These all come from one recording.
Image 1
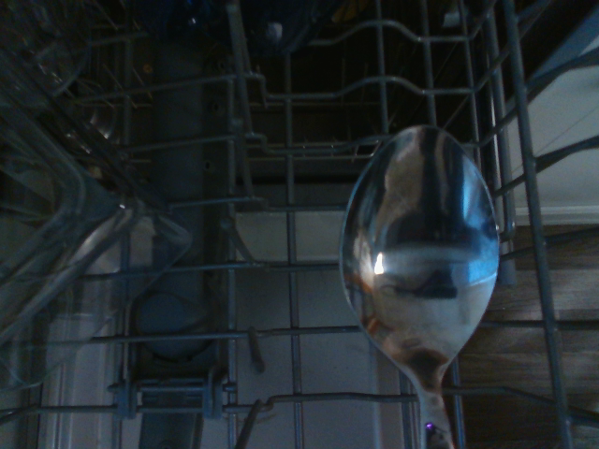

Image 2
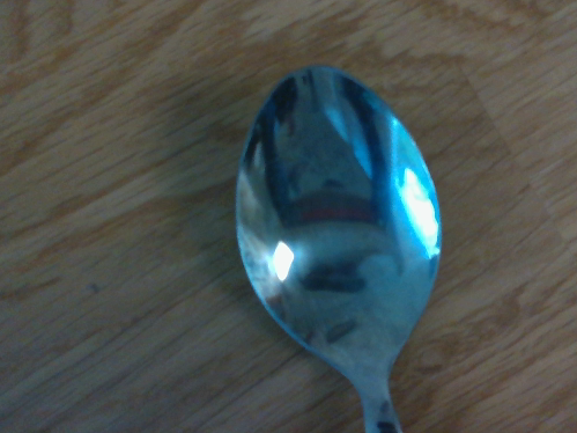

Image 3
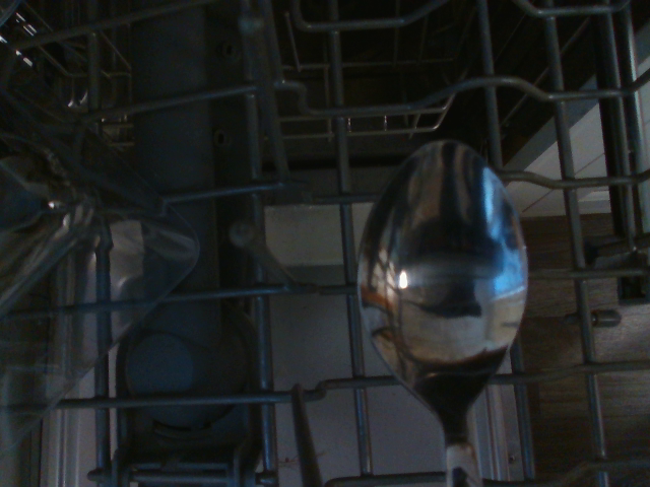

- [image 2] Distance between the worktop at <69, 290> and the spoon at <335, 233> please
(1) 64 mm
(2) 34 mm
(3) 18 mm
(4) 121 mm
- 1
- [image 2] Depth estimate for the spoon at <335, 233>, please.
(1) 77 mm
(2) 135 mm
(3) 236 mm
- 2
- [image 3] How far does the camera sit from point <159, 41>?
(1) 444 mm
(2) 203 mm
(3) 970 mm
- 2
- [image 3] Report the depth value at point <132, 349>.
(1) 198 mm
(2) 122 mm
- 1
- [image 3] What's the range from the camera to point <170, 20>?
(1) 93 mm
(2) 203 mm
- 2
